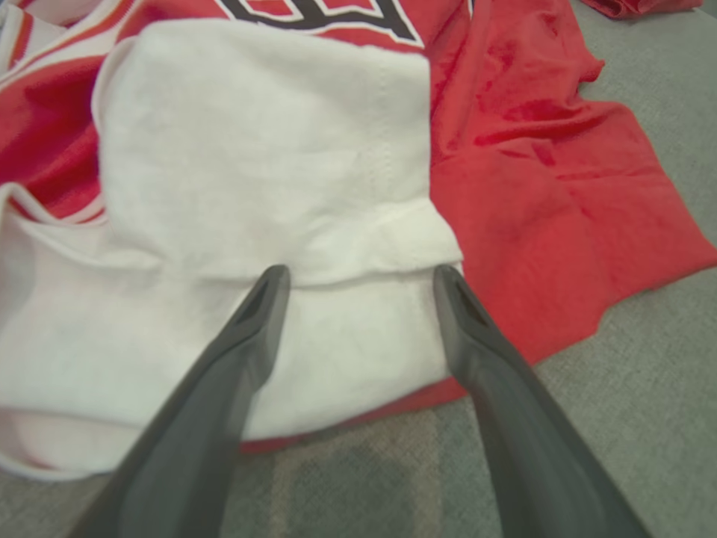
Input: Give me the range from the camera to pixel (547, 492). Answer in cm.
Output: 5.8cm
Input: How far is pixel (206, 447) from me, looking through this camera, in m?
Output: 0.062m
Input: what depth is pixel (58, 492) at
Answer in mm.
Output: 83mm
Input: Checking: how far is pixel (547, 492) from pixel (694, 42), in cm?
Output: 35.2cm
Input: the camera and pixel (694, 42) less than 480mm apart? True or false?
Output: True
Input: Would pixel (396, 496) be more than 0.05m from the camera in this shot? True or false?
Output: True
